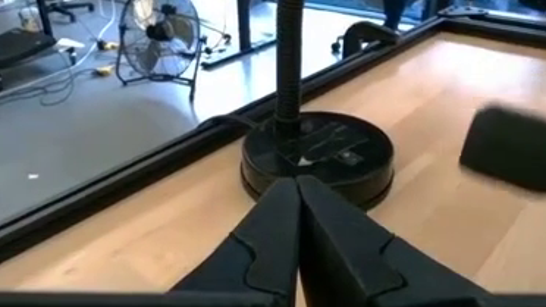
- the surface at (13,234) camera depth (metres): 0.321
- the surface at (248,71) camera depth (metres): 2.945
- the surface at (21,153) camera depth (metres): 2.101
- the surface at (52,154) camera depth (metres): 2.084
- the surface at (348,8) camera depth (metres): 3.488
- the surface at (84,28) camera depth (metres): 3.673
